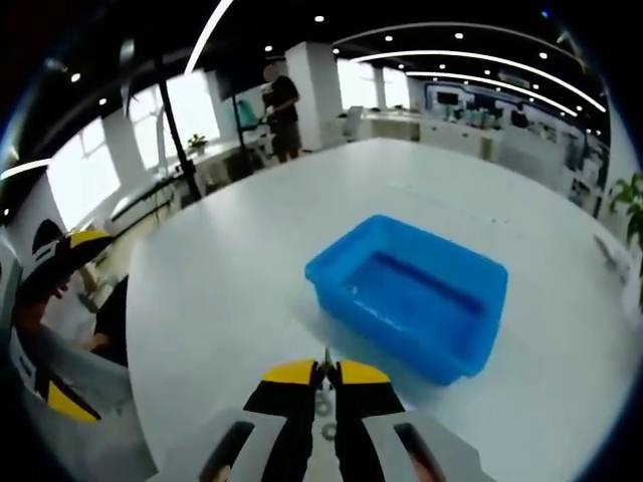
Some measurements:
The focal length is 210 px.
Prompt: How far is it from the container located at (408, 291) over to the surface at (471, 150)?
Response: 2.278 metres.

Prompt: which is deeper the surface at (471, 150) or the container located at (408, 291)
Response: The surface at (471, 150).

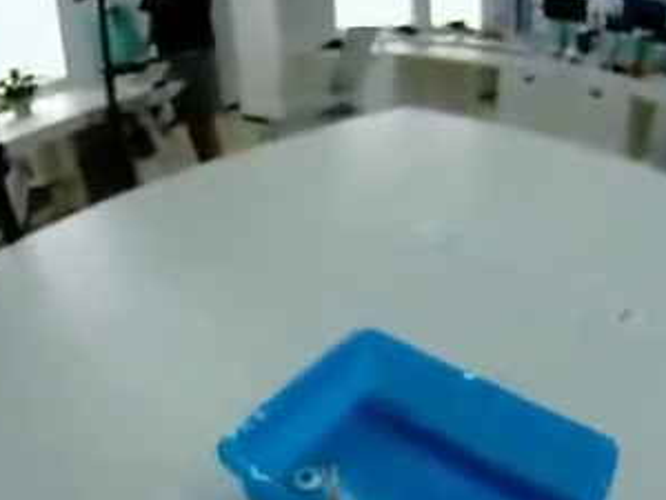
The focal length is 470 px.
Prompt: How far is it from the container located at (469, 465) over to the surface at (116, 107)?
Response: 1.641 metres.

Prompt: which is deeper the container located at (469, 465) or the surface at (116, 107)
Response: The surface at (116, 107).

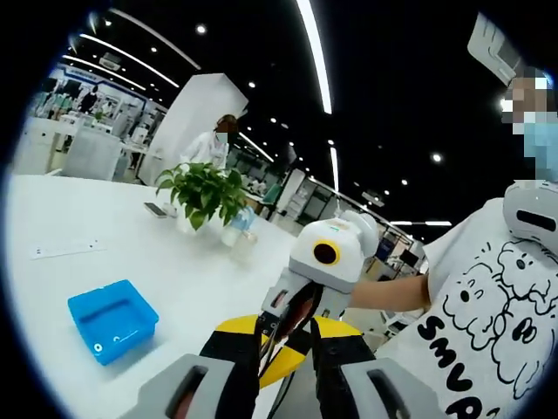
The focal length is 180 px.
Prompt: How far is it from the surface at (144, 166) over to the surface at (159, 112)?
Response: 2.035 metres.

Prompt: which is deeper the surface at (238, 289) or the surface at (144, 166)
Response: The surface at (144, 166).

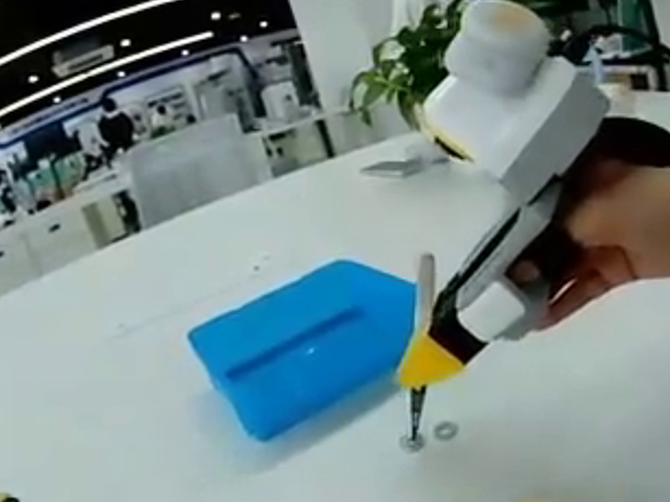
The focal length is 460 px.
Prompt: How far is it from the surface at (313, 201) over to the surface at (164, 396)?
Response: 0.555 metres.

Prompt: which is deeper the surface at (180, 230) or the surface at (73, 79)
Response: The surface at (73, 79).

